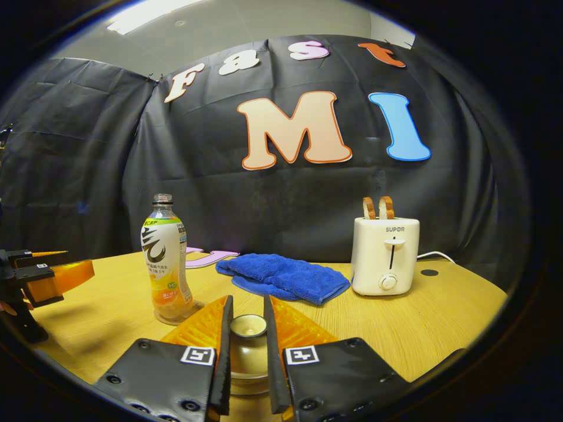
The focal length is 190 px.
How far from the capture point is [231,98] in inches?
27.52

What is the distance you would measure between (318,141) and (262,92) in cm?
36.1

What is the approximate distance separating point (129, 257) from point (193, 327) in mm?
744

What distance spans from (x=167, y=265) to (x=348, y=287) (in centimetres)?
39.3

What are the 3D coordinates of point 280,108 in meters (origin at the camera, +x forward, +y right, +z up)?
(0.632, 0.011, 0.448)

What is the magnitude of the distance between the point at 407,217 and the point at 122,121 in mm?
1557

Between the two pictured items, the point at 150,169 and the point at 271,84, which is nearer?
the point at 271,84

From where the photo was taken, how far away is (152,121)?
0.86m

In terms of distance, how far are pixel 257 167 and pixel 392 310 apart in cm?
64.6

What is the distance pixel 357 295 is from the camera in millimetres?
360

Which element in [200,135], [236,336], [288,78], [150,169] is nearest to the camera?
[236,336]

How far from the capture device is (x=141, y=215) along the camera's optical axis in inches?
31.93

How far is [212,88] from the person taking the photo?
74.3 centimetres

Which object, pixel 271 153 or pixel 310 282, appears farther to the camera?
pixel 271 153

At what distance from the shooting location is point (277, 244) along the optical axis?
0.72 meters

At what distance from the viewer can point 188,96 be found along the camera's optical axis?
795 mm

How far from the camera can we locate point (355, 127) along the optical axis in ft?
1.89

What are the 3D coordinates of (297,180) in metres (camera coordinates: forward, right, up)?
(0.659, 0.057, 0.123)

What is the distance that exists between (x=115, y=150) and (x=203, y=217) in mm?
745

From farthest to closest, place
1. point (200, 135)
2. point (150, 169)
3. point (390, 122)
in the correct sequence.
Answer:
point (150, 169) → point (200, 135) → point (390, 122)

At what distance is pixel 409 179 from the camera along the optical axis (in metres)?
0.54

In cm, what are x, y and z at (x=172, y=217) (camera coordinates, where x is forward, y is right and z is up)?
(24.2, -15.9, -1.1)

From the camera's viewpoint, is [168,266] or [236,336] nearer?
[236,336]
